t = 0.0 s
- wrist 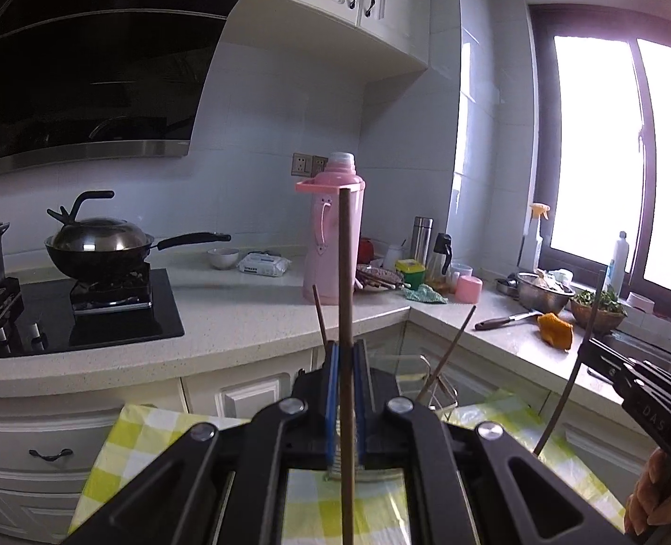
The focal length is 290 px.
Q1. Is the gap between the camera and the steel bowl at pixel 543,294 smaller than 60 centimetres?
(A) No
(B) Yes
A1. (A) No

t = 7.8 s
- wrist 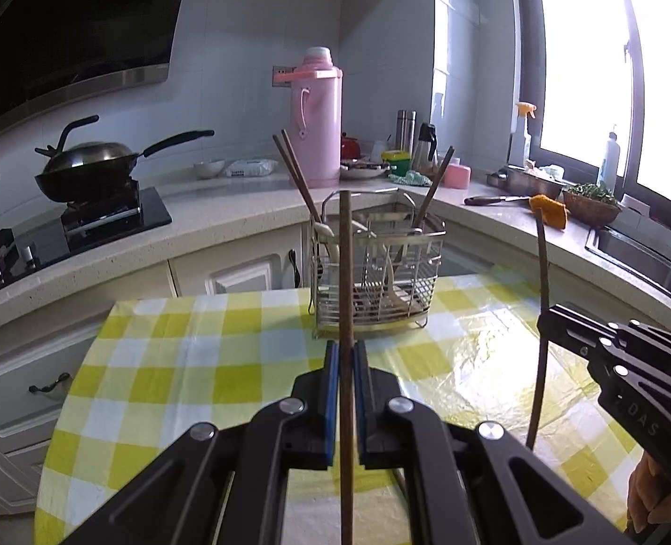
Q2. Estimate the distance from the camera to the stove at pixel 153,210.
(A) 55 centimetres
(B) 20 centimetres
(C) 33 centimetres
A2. (A) 55 centimetres

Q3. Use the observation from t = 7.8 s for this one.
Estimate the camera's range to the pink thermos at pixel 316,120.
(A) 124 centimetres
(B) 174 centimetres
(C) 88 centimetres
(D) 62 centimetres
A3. (D) 62 centimetres

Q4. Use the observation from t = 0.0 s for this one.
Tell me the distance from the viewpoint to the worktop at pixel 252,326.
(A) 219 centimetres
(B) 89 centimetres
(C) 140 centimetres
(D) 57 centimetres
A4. (D) 57 centimetres

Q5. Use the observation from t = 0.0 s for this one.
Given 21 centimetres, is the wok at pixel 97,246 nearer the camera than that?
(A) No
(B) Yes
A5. (A) No

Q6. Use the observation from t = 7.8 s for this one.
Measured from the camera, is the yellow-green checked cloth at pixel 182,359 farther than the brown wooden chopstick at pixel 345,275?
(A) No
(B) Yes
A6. (B) Yes

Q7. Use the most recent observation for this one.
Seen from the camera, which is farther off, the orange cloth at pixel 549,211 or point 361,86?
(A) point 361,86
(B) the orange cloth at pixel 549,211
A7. (A) point 361,86

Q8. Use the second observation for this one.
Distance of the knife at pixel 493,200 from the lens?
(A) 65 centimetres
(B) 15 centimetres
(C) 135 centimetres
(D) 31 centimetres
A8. (A) 65 centimetres

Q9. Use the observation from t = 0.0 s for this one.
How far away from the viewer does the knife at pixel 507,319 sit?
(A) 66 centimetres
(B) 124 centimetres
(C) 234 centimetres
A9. (A) 66 centimetres

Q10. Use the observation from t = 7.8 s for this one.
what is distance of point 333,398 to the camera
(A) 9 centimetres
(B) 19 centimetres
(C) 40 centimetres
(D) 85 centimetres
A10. (A) 9 centimetres

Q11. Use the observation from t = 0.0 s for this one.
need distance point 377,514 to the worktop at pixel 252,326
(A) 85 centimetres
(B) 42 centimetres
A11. (B) 42 centimetres

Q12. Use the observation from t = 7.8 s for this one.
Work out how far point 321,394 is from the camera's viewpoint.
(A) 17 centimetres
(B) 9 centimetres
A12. (B) 9 centimetres

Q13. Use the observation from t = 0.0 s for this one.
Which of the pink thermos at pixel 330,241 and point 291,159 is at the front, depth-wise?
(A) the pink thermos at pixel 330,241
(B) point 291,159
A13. (A) the pink thermos at pixel 330,241

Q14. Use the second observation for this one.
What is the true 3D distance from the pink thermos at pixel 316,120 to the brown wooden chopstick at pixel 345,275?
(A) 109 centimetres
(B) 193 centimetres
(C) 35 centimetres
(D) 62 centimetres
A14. (D) 62 centimetres

